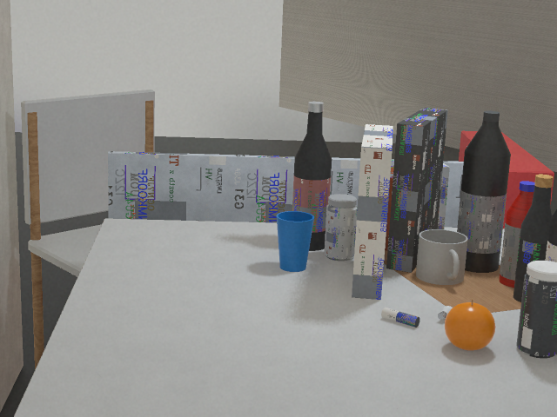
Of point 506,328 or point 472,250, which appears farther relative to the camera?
point 472,250

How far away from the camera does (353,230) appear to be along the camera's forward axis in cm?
193.1

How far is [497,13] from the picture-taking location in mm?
5913

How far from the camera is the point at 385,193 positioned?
1689mm

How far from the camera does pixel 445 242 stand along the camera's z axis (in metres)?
1.899

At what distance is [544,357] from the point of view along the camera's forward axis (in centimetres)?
152.5

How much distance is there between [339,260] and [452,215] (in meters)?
0.510

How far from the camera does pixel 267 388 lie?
1390 millimetres

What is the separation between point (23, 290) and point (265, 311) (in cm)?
214.0

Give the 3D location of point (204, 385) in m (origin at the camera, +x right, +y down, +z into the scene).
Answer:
(-0.105, 0.254, 1.393)

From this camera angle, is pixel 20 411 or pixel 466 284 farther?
pixel 466 284

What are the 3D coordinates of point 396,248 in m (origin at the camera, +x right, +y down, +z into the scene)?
(0.229, 0.079, 1.888)

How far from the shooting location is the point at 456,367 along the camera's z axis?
148.2 cm

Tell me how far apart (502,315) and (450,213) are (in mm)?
673

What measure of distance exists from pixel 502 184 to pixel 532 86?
13.608 feet

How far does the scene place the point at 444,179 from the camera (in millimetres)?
2065

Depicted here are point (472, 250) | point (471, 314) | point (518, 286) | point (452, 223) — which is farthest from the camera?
point (452, 223)

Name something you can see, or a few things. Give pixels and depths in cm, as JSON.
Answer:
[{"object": "mug", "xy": [441, 256], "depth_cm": 181.6}, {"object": "jar", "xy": [539, 311], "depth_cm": 150.3}]
